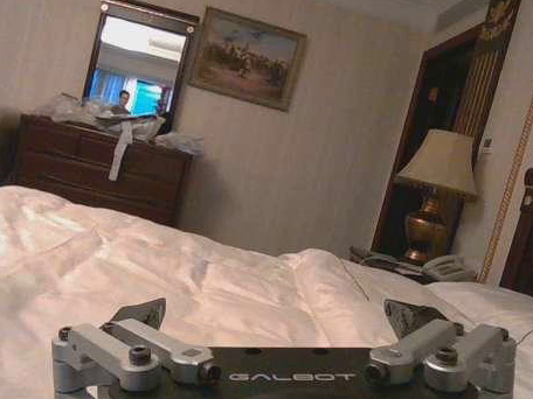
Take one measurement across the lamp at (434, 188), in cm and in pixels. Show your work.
True span ≈ 58.0 cm
Edge pixels: (406, 227), (472, 138)
Span in the image = √((472 - 406)² + (227 - 138)²) = 111 px
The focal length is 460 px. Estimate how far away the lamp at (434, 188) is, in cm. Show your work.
Distance = focal length · true span / span in the image = 460 · 58.0 / 111 = 240.4 cm
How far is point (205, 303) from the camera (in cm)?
98.9
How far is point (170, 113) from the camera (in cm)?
359.0
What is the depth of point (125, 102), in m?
3.546
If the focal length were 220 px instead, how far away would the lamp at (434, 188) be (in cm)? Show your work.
Distance = focal length · true span / span in the image = 220 · 58.0 / 111 = 115.0 cm
